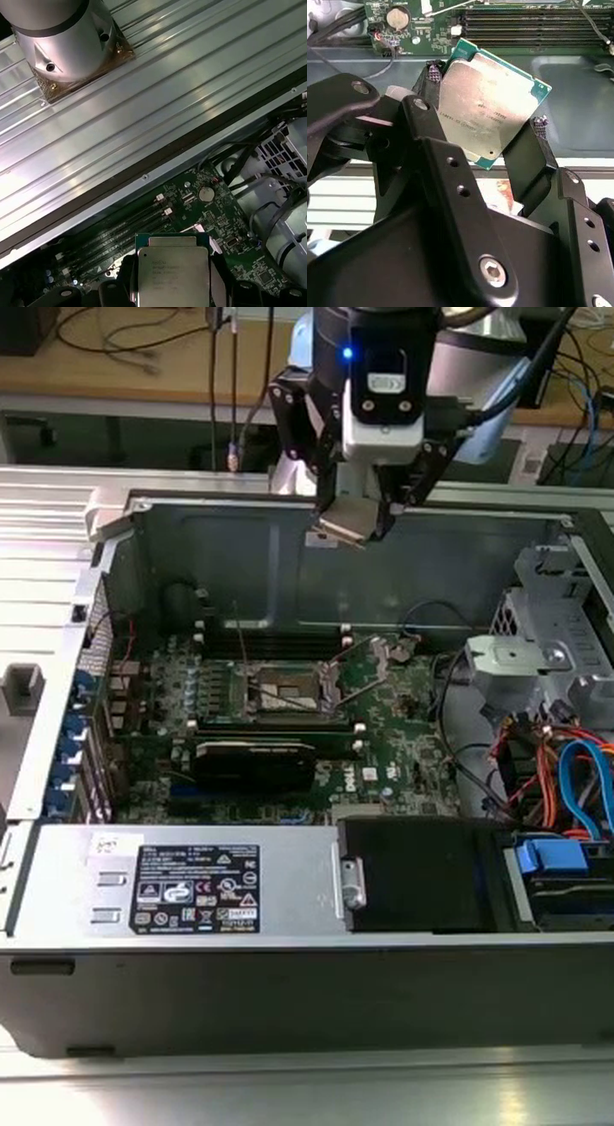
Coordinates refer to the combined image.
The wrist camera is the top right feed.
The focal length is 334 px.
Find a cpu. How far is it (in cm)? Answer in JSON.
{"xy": [490, 105], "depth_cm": 14.9}
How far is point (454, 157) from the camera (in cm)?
9.2
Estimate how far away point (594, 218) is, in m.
0.099
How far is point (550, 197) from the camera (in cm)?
11.5
